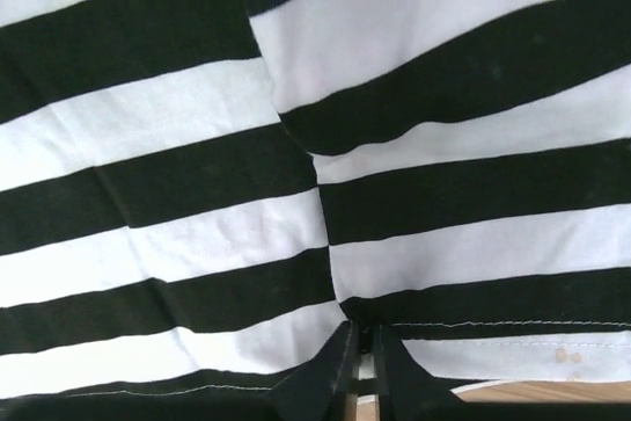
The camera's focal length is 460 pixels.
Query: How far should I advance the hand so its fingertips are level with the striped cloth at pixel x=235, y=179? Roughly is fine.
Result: Around 2 centimeters.
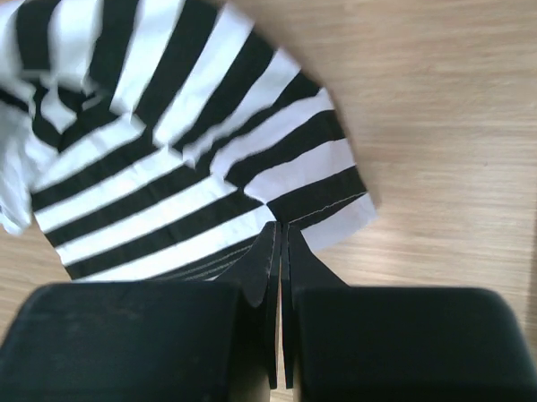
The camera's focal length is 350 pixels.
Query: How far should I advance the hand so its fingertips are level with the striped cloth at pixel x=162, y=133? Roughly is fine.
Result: Around 12 centimeters.
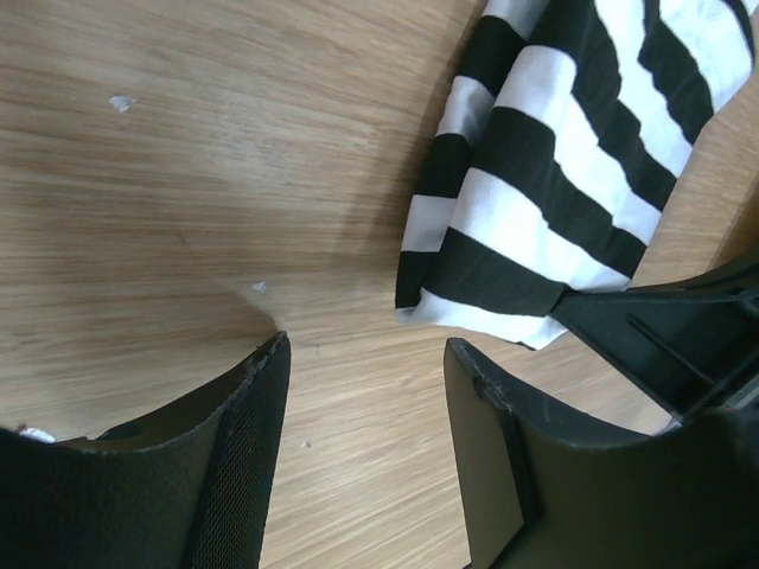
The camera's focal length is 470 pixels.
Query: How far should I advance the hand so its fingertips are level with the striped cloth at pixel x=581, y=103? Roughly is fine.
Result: Around 8 centimeters.
